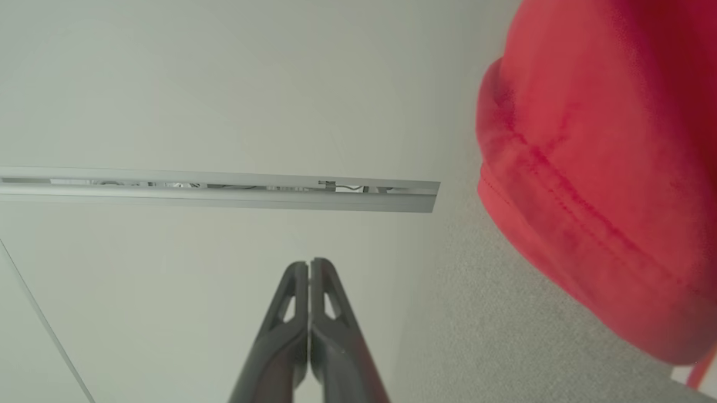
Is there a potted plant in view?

No

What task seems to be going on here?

The gripper seems to be getting ready to handle a red fabric item.

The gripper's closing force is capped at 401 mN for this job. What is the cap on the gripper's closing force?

401 mN

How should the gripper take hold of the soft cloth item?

Pinch a fold or edge gently

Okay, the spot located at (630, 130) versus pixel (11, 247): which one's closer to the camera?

The spot located at (630, 130).

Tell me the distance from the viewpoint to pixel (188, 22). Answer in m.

0.614 m.

